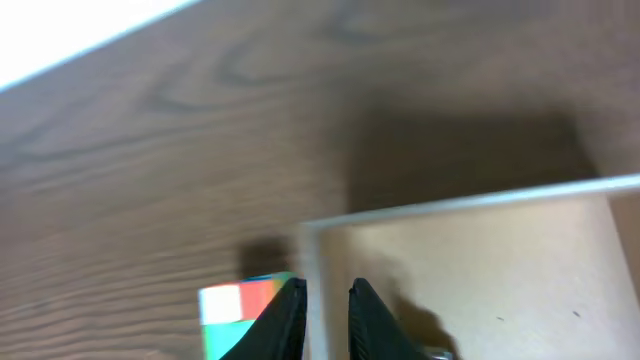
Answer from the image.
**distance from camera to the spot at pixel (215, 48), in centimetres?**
32.6 centimetres.

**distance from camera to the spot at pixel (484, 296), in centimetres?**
22.4 centimetres.

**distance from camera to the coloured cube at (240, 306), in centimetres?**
21.8 centimetres.

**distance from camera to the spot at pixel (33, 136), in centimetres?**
37.4 centimetres.

